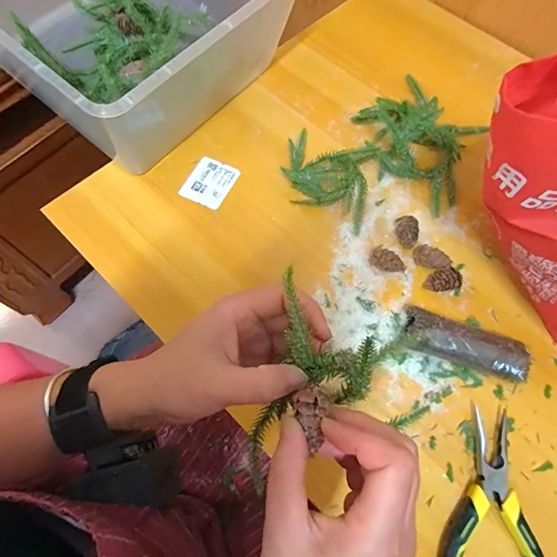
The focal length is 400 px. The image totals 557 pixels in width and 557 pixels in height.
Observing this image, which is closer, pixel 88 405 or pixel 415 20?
pixel 88 405

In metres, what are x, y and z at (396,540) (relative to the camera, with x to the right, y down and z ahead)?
(0.052, 0.114, 0.176)

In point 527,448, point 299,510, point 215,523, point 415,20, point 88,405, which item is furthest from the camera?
point 415,20

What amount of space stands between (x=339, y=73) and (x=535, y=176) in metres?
0.355

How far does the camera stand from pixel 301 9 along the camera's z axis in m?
0.774

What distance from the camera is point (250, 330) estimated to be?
0.244 m

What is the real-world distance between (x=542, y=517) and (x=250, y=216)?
37.5 cm

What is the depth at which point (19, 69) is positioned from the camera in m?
0.502

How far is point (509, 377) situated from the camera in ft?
1.178

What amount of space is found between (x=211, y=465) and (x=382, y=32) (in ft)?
1.955

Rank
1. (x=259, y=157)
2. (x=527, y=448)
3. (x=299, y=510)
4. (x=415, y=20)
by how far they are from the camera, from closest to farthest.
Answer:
(x=299, y=510), (x=527, y=448), (x=259, y=157), (x=415, y=20)

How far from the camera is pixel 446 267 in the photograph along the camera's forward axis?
40.0cm

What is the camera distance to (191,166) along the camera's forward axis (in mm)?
465

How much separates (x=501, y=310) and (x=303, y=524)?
1.004 feet

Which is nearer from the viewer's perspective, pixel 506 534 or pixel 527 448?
pixel 506 534

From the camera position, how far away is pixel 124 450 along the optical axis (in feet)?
0.850

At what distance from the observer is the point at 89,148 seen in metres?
0.689

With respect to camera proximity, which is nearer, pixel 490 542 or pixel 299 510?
pixel 299 510

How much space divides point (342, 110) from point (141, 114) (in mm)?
243

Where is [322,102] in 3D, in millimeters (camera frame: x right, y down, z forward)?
(56, -226, 517)

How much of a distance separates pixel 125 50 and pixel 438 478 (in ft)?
1.710

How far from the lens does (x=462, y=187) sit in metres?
0.457

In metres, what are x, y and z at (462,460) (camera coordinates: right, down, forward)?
(0.157, 0.156, 0.345)
